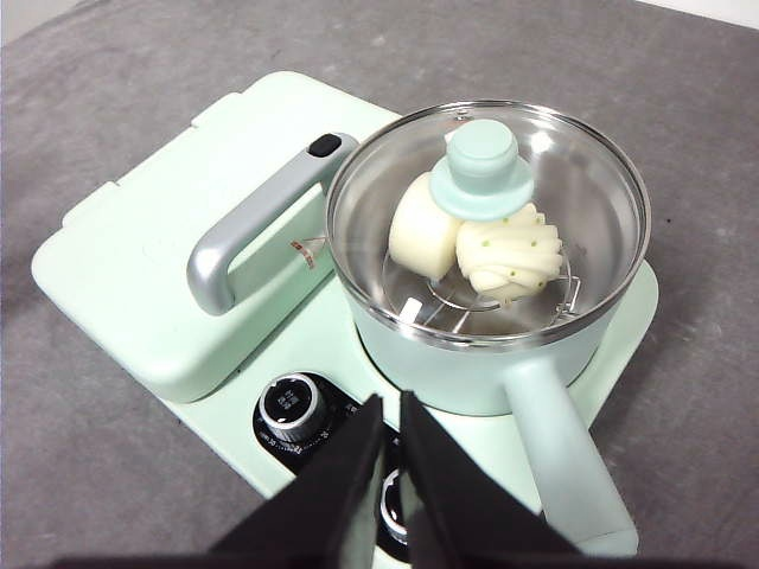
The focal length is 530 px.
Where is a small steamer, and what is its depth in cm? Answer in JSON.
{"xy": [546, 365], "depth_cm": 24.2}
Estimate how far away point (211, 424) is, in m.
0.310
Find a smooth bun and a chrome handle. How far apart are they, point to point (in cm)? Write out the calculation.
Smooth bun: at (421, 227), depth ≈ 29.2 cm
Chrome handle: at (256, 227), depth ≈ 30.0 cm
Difference in the image plane ≈ 9.2 cm
Depth difference = 30.0 - 29.2 = 0.8 cm
Distance = √(difference in the image plane² + depth difference²) = √(9.2² + 0.8²) = 9.2 cm
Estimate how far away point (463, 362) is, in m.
0.241
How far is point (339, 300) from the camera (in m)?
0.350
